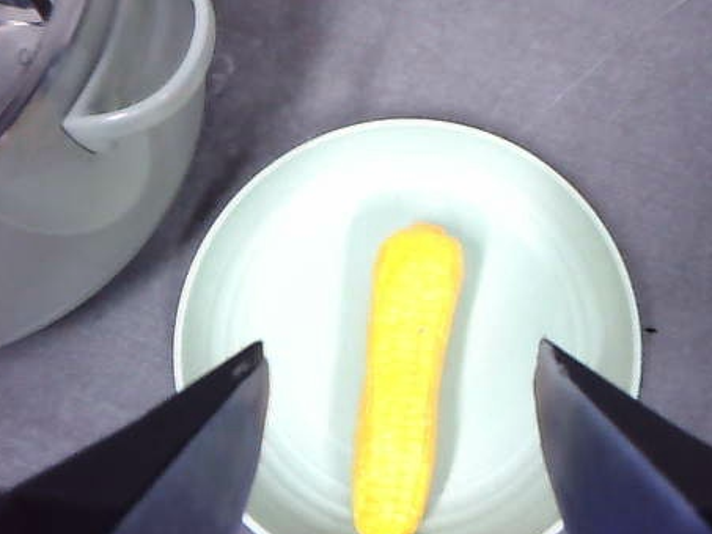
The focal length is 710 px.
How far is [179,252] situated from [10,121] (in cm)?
13.6

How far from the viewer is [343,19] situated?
367 mm

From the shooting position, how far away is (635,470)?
3.55 inches

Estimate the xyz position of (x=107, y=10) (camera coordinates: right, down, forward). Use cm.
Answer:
(-8.0, -8.3, 23.0)

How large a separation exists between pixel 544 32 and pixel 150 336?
248 mm

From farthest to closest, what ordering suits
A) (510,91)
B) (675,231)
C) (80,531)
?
(510,91)
(675,231)
(80,531)

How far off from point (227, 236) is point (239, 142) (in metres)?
0.06

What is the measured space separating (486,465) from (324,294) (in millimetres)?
104

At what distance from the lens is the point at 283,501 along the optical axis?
30.6 centimetres

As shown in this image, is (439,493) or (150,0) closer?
(150,0)

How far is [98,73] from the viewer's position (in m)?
0.23

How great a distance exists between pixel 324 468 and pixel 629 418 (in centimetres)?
23.1

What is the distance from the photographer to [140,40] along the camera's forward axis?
0.808 feet

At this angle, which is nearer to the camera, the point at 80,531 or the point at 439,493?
the point at 80,531

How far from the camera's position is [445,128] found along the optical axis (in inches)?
12.67

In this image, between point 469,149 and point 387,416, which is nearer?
point 387,416

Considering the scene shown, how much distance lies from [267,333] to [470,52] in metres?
0.17

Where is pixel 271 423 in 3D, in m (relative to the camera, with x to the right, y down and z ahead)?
(-0.037, 0.068, 0.320)

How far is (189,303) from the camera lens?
31.2cm

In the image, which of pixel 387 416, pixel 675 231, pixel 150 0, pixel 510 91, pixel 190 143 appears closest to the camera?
pixel 150 0

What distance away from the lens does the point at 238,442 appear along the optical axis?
0.370 ft

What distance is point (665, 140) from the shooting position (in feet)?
1.11

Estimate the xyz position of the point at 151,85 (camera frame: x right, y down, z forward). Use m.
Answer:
(-0.072, -0.065, 0.254)
